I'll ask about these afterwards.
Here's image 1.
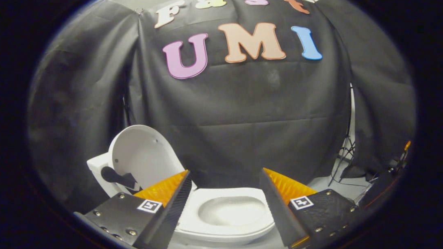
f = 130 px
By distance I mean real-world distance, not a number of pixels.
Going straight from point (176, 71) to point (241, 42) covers 43 centimeters.
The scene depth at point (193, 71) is 70 centimeters.
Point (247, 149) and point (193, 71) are 60 centimeters apart.
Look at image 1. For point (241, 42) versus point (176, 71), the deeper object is point (176, 71).
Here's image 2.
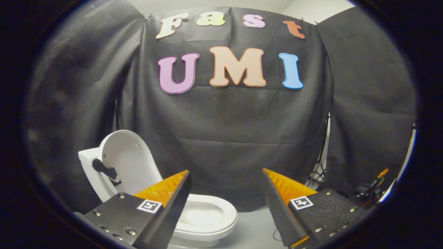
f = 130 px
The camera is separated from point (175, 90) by 81 centimeters.
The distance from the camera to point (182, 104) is 81 centimeters.
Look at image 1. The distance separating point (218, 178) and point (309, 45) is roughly 113 centimeters.
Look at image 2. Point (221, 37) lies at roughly 76 centimeters from the camera.
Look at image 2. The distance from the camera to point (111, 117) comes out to 71 centimeters.
